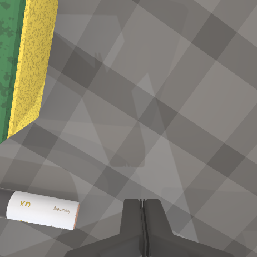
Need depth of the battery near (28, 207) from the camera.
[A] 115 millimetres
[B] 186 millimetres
A
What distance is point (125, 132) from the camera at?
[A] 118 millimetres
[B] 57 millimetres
A
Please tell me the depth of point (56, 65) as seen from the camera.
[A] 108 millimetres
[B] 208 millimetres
A
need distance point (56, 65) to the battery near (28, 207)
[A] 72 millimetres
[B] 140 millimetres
A
